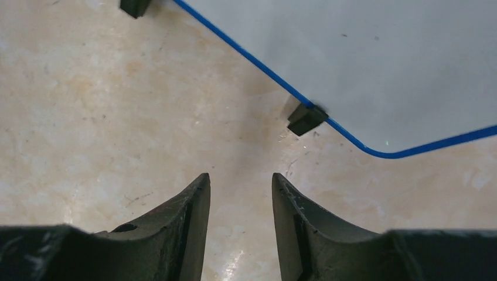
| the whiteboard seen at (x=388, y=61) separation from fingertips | 6 inches |
